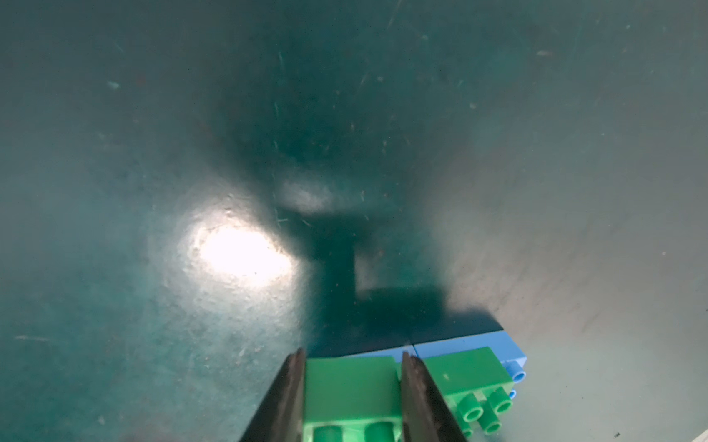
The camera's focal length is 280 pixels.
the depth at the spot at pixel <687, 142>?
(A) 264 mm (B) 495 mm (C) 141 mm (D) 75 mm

(C)

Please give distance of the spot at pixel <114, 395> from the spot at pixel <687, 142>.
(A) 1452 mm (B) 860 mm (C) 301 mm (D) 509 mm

(C)

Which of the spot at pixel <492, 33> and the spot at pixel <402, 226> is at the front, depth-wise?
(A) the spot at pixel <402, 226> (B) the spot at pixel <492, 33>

(B)

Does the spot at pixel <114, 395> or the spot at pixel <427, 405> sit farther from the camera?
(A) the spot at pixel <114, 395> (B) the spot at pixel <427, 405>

(A)

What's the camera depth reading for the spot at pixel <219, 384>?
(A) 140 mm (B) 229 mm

(A)

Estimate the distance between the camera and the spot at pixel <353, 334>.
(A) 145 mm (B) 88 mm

(A)

